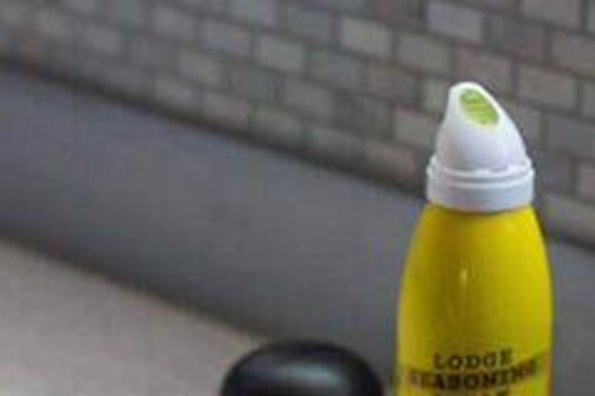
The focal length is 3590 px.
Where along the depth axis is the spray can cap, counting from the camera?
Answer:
1.27 m.
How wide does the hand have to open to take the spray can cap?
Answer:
0.05 m.
